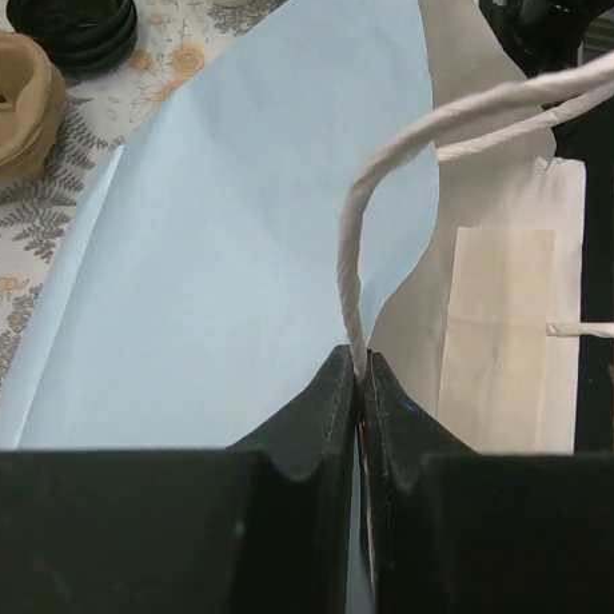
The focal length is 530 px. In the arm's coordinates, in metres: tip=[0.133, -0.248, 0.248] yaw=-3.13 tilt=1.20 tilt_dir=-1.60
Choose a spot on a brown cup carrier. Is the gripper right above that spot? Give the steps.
Brown cup carrier: pixel (6, 87)
Spot straight below the gripper: (329, 427)
Gap right in the image ≈ -0.244 m
Gap up in the image ≈ 0.235 m
Image right, in the arm's axes = (cos(yaw), sin(yaw)) = (cos(-3.13), sin(-3.13)) = (-1.000, -0.012)
Image up, in the arm's axes = (-sin(yaw), cos(yaw)) = (0.012, -1.000)
Move = gap right × image right + gap up × image up = -0.244 × (-1.000, -0.012) + 0.235 × (0.012, -1.000) = (0.247, -0.232) m
Goal = tip + move = (0.133, -0.248) + (0.247, -0.232) = (0.380, -0.480) m
Distance to move = √(0.247² + (-0.232)²) = 0.339 m
Lined up (within 0.02 m)? 0.339 ≥ 0.02, so no
